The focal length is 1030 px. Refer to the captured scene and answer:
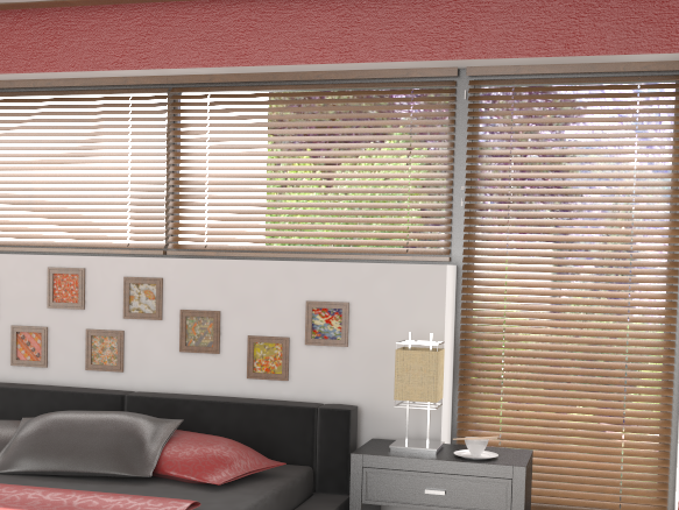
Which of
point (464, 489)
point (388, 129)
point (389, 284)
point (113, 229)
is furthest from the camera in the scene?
point (113, 229)

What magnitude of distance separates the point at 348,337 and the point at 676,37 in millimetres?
1865

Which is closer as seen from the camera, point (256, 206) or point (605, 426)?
point (605, 426)

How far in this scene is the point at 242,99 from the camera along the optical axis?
16.8ft

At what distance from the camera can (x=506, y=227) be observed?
475cm

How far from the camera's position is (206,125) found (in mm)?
5114

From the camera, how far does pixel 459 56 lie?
4.63 meters

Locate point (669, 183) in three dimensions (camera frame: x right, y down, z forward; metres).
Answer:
(1.43, -0.31, 4.57)

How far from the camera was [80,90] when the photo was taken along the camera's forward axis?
5.33 m

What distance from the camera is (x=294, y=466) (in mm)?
4429

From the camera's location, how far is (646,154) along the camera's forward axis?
15.0 ft

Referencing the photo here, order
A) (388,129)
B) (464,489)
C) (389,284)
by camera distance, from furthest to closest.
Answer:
1. (388,129)
2. (389,284)
3. (464,489)

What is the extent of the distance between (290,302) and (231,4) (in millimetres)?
1426

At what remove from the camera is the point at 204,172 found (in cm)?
517

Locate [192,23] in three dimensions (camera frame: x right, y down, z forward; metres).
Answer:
(-0.69, -1.09, 4.95)

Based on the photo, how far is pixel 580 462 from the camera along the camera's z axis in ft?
15.2

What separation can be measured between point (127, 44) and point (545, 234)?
218 centimetres

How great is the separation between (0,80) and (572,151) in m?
2.91

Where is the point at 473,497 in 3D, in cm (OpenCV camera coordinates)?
(53, 96, 404)

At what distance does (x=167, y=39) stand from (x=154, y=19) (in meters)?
0.12

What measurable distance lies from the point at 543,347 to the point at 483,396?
35cm

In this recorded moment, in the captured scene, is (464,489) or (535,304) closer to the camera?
(464,489)

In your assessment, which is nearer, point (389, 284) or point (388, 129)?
point (389, 284)
